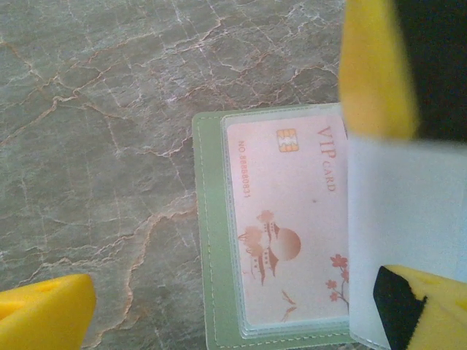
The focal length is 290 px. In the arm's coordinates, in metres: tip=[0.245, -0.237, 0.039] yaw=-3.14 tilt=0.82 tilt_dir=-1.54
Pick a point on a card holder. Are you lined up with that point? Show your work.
Card holder: pixel (276, 280)
Spot straight below the gripper: (235, 282)
Error right in the picture ≈ 0.016 m
Error up in the picture ≈ 0.001 m
Picture right, in the arm's axes = (cos(yaw), sin(yaw)) = (cos(-3.14), sin(-3.14)) = (-1.000, -0.002)
Picture up, in the arm's axes = (-sin(yaw), cos(yaw)) = (0.002, -1.000)
Move = error right * picture right + error up * picture up = 0.016 * (-1.000, -0.002) + 0.001 * (0.002, -1.000) = (-0.016, -0.001) m
Target = tip + move = (0.245, -0.237) + (-0.016, -0.001) = (0.229, -0.238) m
Distance to move = sqrt((-0.016)^2 + (-0.001)^2) = 0.016 m
Lined up (within 0.02 m)? 0.016 < 0.02, so yes
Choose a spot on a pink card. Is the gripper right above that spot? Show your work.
Pink card: pixel (287, 167)
Spot straight below the gripper: (235, 282)
Error right in the picture ≈ 0.024 m
Error up in the picture ≈ 0.048 m
Picture right, in the arm's axes = (cos(yaw), sin(yaw)) = (cos(-3.14), sin(-3.14)) = (-1.000, -0.002)
Picture up, in the arm's axes = (-sin(yaw), cos(yaw)) = (0.002, -1.000)
Move = error right * picture right + error up * picture up = 0.024 * (-1.000, -0.002) + 0.048 * (0.002, -1.000) = (-0.024, -0.048) m
Target = tip + move = (0.245, -0.237) + (-0.024, -0.048) = (0.221, -0.285) m
Distance to move = sqrt((-0.024)^2 + (-0.048)^2) = 0.054 m
Lined up (within 0.02 m)? 0.054 >= 0.02, so no
